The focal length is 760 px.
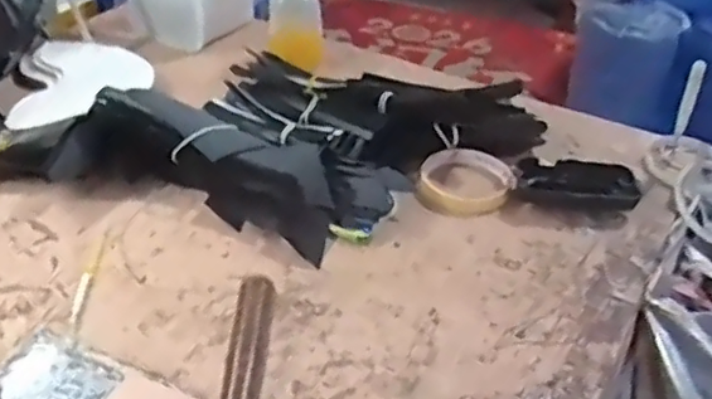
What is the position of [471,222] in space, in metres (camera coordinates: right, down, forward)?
(0.100, 0.020, 0.659)

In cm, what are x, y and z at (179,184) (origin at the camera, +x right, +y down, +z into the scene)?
(-16.3, -1.4, 70.3)

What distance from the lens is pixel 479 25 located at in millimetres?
2354

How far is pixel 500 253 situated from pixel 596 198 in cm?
11.3

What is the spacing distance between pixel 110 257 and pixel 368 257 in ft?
0.70

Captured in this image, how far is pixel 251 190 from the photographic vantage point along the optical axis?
25.61 inches

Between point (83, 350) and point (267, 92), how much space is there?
0.35 metres

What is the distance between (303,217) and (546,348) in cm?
22.5

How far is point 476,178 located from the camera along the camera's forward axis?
0.72 meters

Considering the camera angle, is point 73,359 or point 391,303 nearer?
point 73,359

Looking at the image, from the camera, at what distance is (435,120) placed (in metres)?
0.73

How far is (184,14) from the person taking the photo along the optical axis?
3.000ft

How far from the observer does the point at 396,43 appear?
8.356 ft

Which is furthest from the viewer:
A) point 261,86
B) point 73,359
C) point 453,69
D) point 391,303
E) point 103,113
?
point 453,69

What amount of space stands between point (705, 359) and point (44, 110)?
2.208 ft

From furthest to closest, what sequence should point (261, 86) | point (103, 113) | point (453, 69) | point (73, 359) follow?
1. point (453, 69)
2. point (261, 86)
3. point (103, 113)
4. point (73, 359)

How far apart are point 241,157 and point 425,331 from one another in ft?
0.74

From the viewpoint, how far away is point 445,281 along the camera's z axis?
0.61 metres

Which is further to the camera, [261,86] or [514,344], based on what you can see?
[261,86]

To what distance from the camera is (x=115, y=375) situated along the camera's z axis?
507 millimetres

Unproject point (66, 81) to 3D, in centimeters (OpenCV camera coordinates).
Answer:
(-31.3, -12.8, 82.1)

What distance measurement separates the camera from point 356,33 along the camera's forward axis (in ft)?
8.45

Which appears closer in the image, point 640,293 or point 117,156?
point 640,293
